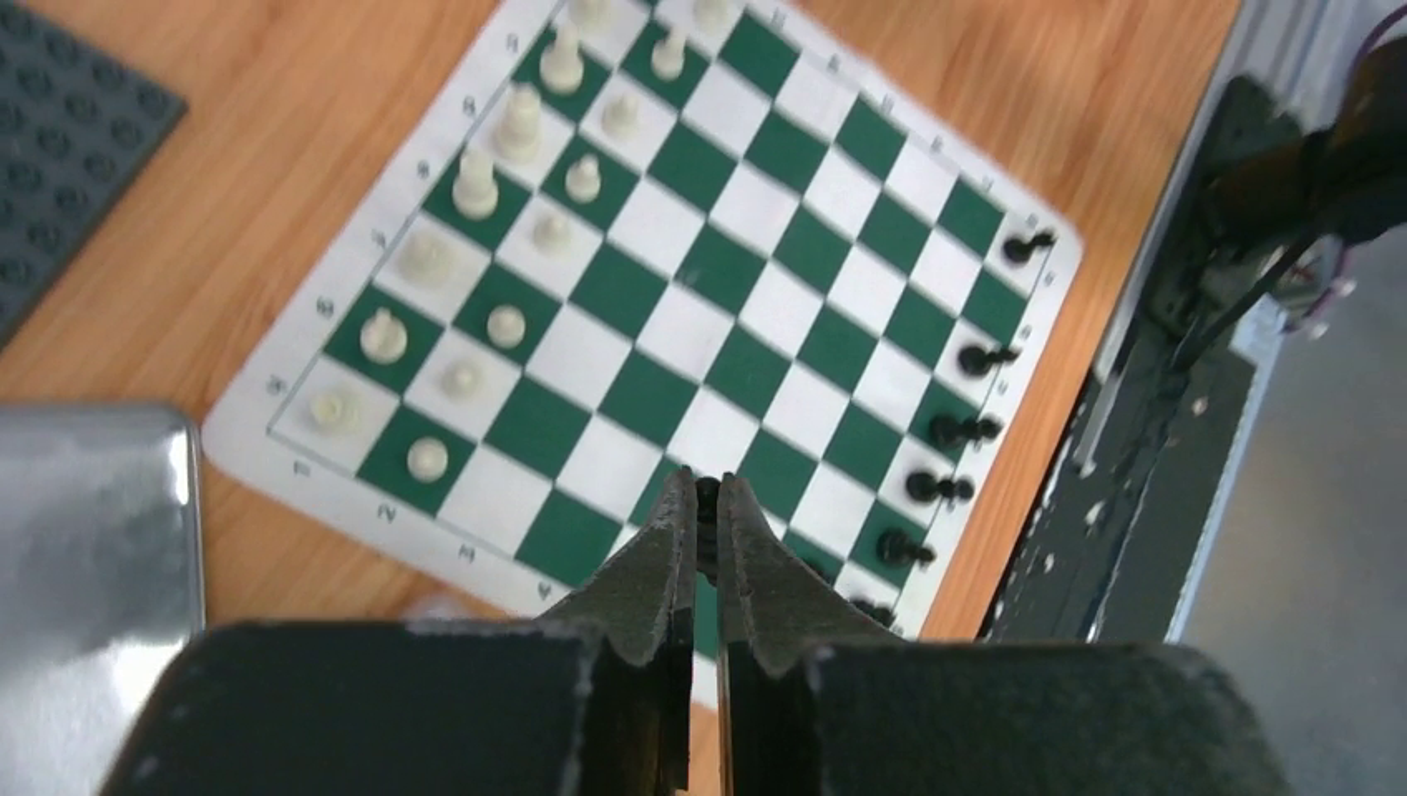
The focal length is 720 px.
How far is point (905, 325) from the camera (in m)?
0.387
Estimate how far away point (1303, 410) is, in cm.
48.5
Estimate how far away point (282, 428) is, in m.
0.289
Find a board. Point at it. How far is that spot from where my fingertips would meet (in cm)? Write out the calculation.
Where the fingertips would meet: pixel (709, 489), depth: about 14.9 cm
Board: pixel (778, 277), depth: about 36.5 cm
Forward = object depth - fingertip depth = 36.5 - 14.9 = 21.6 cm
Right of the fingertips: about 3.3 cm
Down from the fingertips: about -8.2 cm
Distance = sqrt(forward^2 + right^2 + down^2) = sqrt(21.6^2 + 3.3^2 + (-8.2)^2) = 23.3 cm
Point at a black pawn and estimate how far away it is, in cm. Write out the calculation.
Position in the image: (901, 551)
Opposite edges: (876, 548), (929, 548)
Apparent size = 929 - 876 = 53 px
True size: about 2.7 cm
Depth = focal length * true size / apparent size = 720 * 2.7 / 53 = 36.7 cm
